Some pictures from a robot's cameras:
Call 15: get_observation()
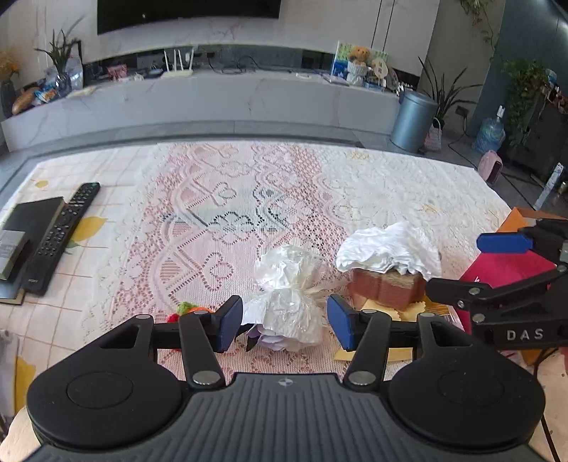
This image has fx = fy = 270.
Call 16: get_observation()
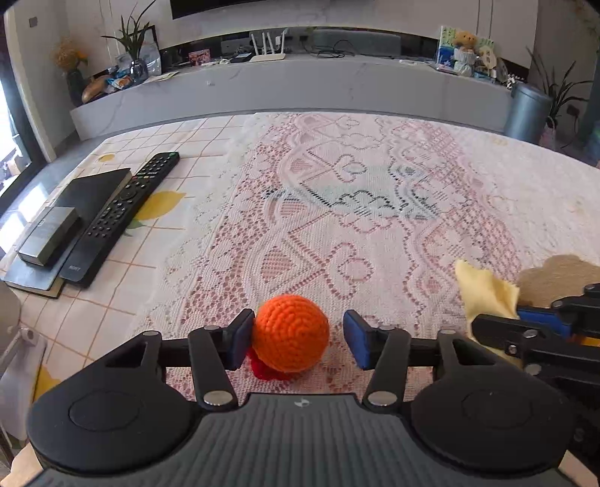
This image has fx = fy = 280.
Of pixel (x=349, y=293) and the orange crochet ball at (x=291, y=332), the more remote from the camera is pixel (x=349, y=293).
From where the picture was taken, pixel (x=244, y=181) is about 290 millimetres away.
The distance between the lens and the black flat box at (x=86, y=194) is 292 millimetres.
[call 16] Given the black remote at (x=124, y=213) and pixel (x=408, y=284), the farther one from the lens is the black remote at (x=124, y=213).
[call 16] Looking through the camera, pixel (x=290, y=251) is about 223 millimetres away.
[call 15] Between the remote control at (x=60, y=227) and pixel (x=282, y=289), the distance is 330 millimetres.
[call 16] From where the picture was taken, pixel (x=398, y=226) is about 237 millimetres away.
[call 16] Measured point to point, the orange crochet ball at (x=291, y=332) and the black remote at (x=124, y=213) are 238 millimetres apart.
